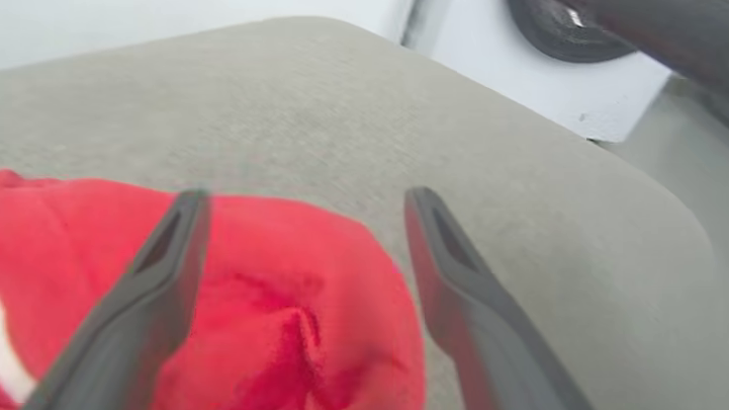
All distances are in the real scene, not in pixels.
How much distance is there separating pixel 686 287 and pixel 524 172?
13.1 cm

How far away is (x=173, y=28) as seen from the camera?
0.631 m

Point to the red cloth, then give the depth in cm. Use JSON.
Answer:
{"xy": [276, 327], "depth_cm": 14.1}

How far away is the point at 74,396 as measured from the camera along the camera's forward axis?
0.060 metres

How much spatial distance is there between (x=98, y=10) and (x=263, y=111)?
337mm

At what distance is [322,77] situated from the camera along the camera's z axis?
0.428 metres

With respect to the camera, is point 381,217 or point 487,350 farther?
point 381,217

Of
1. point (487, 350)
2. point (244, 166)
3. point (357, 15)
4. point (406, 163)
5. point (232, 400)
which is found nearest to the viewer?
point (487, 350)

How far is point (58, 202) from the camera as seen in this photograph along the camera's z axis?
6.75 inches

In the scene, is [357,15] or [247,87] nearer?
[247,87]

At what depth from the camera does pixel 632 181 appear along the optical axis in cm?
44.8

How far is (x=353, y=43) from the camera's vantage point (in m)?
0.517

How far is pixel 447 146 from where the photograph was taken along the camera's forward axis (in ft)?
1.292

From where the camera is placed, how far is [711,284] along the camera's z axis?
0.361 meters

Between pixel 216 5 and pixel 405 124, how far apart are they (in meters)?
0.417

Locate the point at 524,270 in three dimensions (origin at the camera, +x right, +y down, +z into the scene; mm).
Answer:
(95, 39, 309)

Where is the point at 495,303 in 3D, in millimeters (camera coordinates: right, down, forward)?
(19, 15, 77)

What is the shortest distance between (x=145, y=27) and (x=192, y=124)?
369 mm
